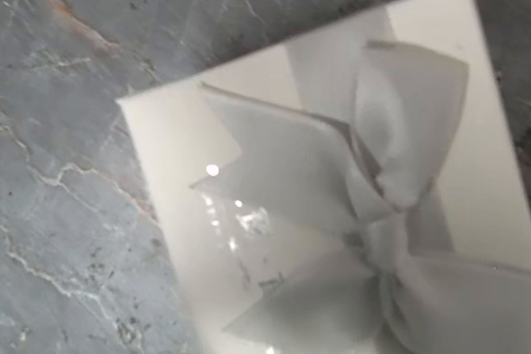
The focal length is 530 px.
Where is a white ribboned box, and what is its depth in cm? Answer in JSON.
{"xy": [401, 248], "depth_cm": 9.9}
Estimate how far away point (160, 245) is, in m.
0.149
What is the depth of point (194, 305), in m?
0.112
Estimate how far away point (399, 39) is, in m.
0.099
